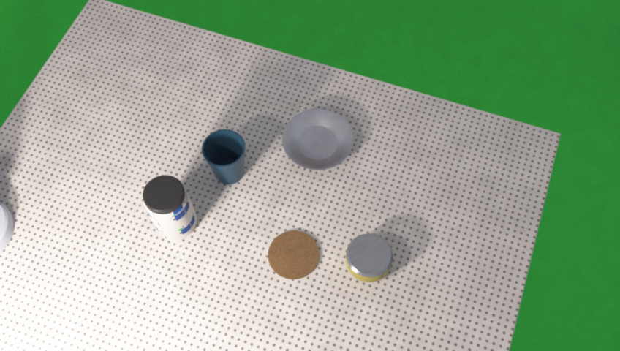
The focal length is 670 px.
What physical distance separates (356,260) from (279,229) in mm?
165

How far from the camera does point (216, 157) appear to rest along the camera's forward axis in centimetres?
132.4

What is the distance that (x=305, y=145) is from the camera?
136.4cm

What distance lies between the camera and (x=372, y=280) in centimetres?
121.8

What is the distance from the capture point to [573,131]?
2.144 m

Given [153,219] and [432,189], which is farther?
[432,189]

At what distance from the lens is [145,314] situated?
1208mm

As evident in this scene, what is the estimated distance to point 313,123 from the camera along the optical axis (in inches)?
54.55

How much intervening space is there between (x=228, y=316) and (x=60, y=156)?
49.0cm

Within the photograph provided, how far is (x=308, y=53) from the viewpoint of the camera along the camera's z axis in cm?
230.4

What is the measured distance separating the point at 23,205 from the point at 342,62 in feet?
4.132

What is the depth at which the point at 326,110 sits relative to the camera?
138.6 centimetres

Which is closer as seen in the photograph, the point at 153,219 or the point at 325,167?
the point at 153,219

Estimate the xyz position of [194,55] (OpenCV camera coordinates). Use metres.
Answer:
(-0.253, -0.264, 1.481)

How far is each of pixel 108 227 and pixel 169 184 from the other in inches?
7.47

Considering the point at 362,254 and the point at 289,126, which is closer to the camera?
the point at 362,254

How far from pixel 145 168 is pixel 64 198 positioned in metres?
0.166

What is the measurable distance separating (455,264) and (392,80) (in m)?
1.113

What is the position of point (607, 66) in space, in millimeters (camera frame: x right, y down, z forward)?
(1000, -367, 2261)

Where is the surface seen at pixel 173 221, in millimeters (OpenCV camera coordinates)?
(-243, 83, 1202)

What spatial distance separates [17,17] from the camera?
2.398m
